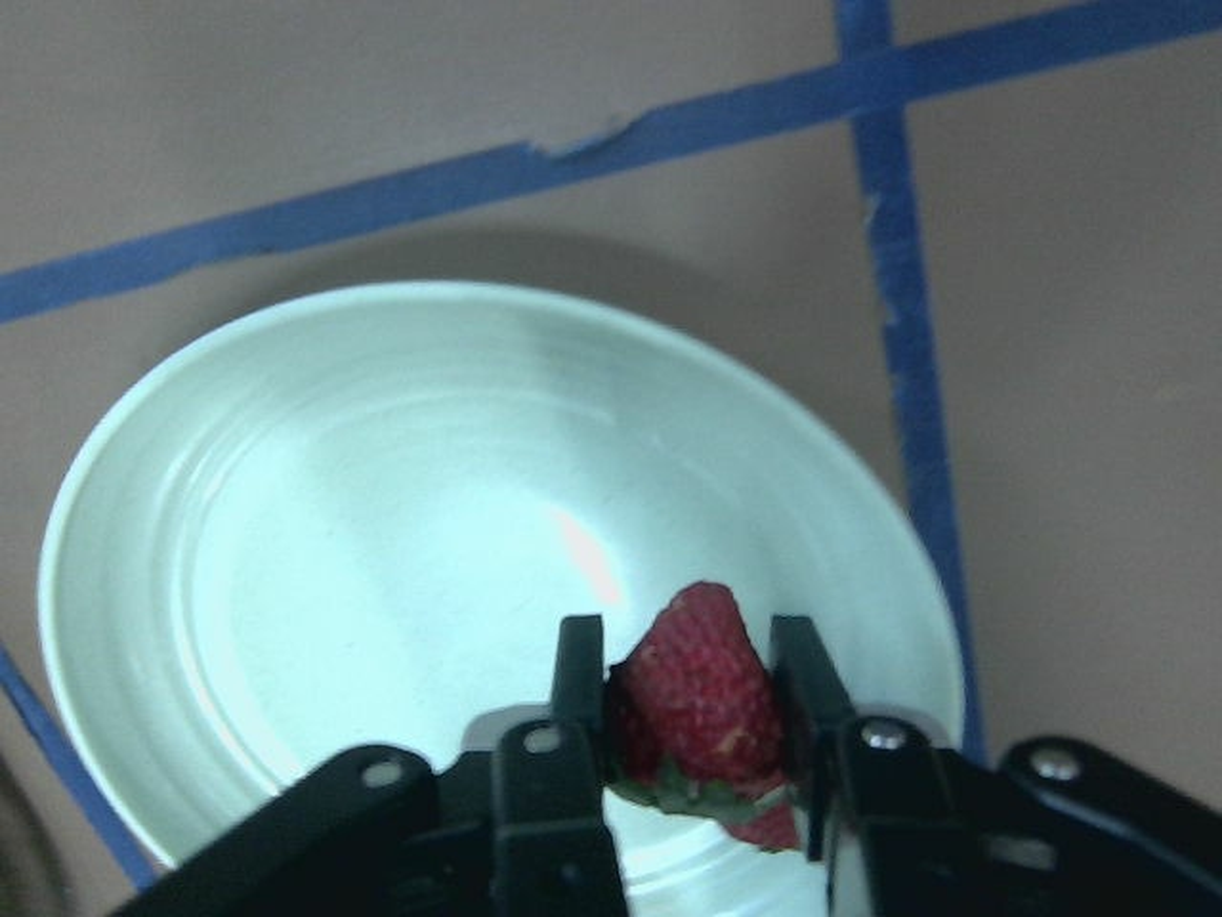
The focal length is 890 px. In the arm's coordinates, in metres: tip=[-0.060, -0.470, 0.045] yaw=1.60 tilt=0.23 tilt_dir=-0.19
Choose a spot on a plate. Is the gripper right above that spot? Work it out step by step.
Plate: at (329, 533)
Spot straight below the gripper: (690, 672)
Error right in the image ≈ -0.080 m
Error up in the image ≈ 0.004 m
Image right, in the arm's axes = (cos(yaw), sin(yaw)) = (cos(1.60), sin(1.60)) = (-0.029, 1.000)
Image up, in the arm's axes = (-sin(yaw), cos(yaw)) = (-1.000, -0.029)
Move = error right × image right + error up × image up = -0.080 × (-0.029, 1.000) + 0.004 × (-1.000, -0.029) = (-0.002, -0.080) m
Goal = tip + move = (-0.060, -0.470) + (-0.002, -0.080) = (-0.062, -0.550) m
Length of the move = √((-0.002)² + (-0.080)²) = 0.080 m
Lined up (within 0.02 m)? 0.080 ≥ 0.02, so no
